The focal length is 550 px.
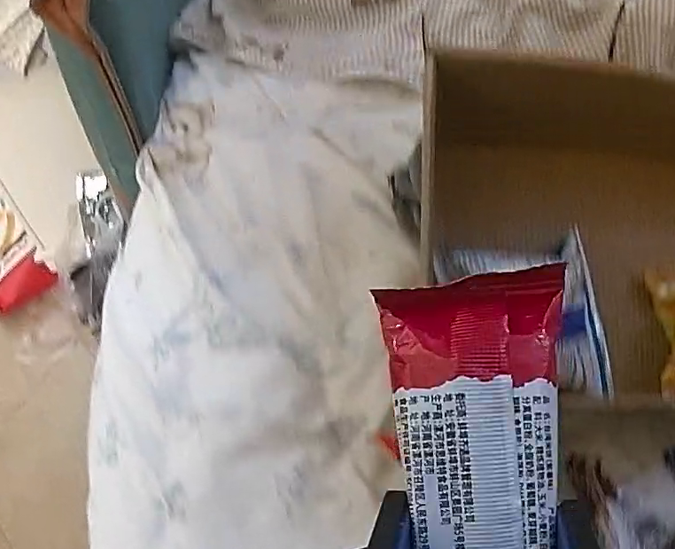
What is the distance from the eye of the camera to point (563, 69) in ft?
0.875

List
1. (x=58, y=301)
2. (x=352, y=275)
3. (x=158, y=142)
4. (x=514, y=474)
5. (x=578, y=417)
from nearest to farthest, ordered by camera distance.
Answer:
(x=514, y=474) → (x=578, y=417) → (x=352, y=275) → (x=158, y=142) → (x=58, y=301)

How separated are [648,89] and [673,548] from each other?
10.26 inches

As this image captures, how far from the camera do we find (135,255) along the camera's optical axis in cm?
45.3

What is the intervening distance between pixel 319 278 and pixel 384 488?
0.162 m

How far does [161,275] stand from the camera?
0.420m

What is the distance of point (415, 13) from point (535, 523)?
2.004 feet

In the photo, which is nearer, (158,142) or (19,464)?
(158,142)

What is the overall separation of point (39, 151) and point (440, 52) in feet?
2.538

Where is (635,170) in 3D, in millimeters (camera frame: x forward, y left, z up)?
(342, -204, 81)

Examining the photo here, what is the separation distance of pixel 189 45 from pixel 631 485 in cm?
66.5

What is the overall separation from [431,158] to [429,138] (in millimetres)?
10

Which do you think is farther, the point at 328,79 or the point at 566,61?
the point at 328,79

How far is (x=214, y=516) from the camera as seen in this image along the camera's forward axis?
0.289 metres

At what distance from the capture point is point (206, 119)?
1.800 ft

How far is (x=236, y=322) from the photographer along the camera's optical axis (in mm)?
369

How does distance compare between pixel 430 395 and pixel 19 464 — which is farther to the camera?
pixel 19 464

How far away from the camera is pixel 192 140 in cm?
53.2

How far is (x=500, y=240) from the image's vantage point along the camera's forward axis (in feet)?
1.121

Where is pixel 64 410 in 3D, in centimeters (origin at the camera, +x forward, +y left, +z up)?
(91.7, 52.8, -22.0)

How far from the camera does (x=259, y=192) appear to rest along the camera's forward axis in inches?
18.22

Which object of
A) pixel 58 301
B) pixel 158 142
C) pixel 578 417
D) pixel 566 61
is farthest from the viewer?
pixel 58 301

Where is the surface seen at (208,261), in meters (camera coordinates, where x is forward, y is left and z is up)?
(0.415, 0.100, 0.013)
